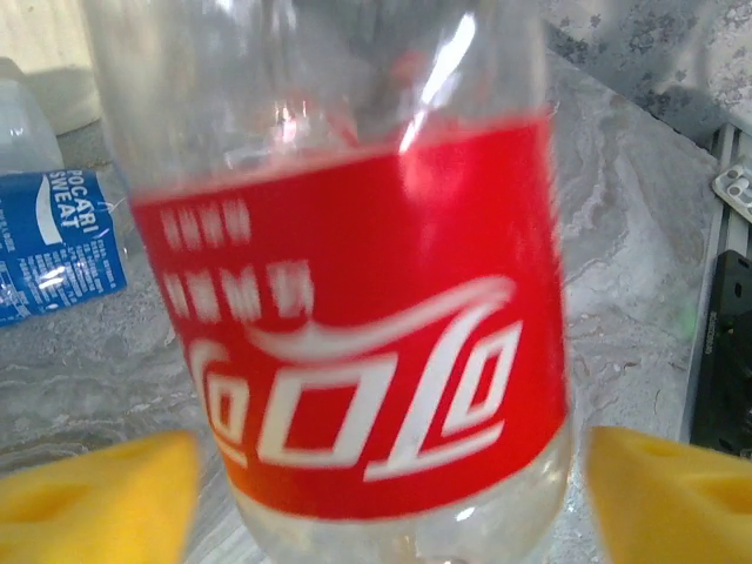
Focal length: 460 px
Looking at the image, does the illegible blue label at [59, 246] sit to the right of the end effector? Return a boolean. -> False
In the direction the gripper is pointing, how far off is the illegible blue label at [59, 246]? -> 4.5 in.
